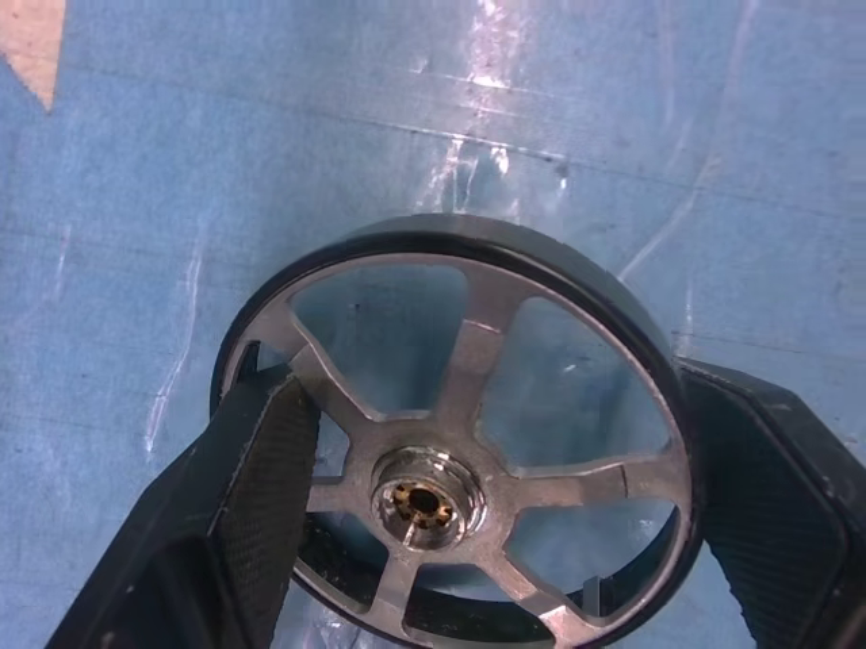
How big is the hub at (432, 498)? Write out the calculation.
True span ≈ 1.8 cm
Edge pixels: (372, 498), (482, 498)
Span in pixels = 482 - 372 = 110 px
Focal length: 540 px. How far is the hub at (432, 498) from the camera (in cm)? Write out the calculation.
Depth = focal length × true span / span in pixels = 540 × 1.8 / 110 = 8.8 cm
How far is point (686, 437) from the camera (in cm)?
7.5
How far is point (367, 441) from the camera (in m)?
0.089
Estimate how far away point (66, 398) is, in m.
0.115
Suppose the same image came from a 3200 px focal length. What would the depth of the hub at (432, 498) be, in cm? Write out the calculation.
Depth = focal length × true span / span in pixels = 3200 × 1.8 / 110 = 52.4 cm
